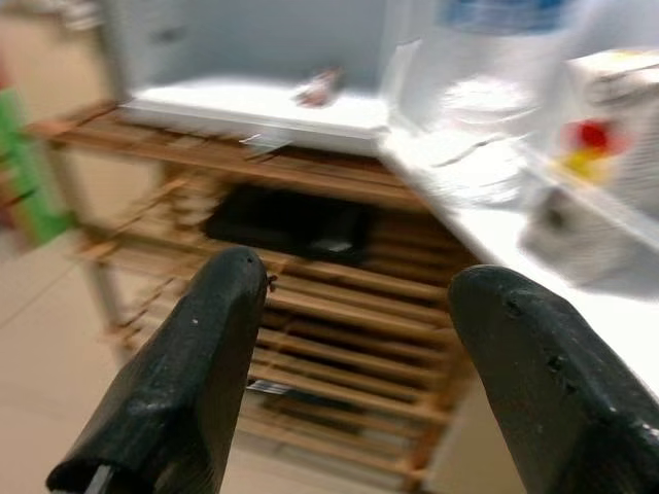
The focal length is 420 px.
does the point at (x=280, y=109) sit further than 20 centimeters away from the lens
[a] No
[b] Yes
b
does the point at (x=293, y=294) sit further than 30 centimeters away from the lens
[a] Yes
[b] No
a
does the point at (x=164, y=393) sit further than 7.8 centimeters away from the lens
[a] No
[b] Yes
a
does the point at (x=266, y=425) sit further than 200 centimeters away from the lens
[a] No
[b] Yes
a
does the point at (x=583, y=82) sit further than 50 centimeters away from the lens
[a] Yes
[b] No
b
